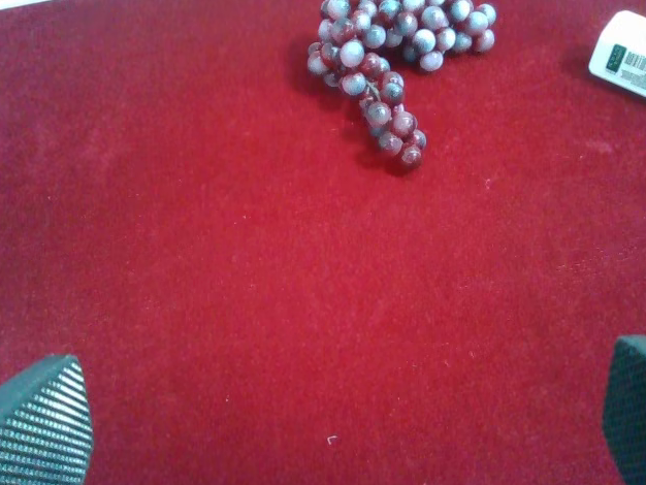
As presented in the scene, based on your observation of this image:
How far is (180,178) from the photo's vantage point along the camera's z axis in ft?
1.535

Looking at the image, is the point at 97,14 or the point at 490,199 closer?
the point at 490,199

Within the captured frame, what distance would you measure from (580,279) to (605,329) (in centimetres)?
3.8

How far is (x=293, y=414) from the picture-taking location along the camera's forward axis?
0.364 meters

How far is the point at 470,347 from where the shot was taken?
1.269 ft

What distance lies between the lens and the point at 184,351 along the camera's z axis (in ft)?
1.271

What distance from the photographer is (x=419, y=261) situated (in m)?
0.423

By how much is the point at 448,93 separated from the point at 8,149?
1.139ft

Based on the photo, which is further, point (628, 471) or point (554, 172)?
point (554, 172)

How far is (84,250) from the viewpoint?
1.417 ft

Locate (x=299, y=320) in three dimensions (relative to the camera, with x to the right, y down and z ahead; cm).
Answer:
(-1.5, 4.9, 39.8)

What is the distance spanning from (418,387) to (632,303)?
152 millimetres

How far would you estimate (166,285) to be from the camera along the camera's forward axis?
16.33 inches

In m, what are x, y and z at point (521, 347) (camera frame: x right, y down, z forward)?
(0.122, 0.064, 0.387)

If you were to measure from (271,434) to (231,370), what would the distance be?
0.153 ft

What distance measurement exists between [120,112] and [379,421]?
319 millimetres

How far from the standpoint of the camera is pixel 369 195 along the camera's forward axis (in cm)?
45.7

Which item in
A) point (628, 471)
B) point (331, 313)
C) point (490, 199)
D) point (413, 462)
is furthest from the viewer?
point (490, 199)

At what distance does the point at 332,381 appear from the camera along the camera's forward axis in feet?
1.231

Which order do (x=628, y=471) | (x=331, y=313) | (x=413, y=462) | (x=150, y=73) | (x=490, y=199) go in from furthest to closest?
(x=150, y=73) > (x=490, y=199) > (x=331, y=313) > (x=413, y=462) > (x=628, y=471)

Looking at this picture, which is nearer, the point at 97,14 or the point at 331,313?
the point at 331,313

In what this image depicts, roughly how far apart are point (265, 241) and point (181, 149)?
112 mm

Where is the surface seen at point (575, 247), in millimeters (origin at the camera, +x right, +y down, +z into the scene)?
(171, 3, 429)
